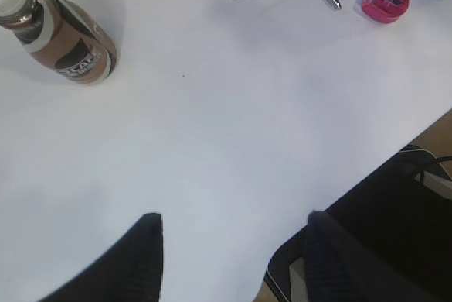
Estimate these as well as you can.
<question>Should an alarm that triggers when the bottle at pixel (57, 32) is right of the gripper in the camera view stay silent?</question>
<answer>Yes.</answer>
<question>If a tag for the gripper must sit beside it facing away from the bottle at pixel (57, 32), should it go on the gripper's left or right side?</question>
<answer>Right.</answer>
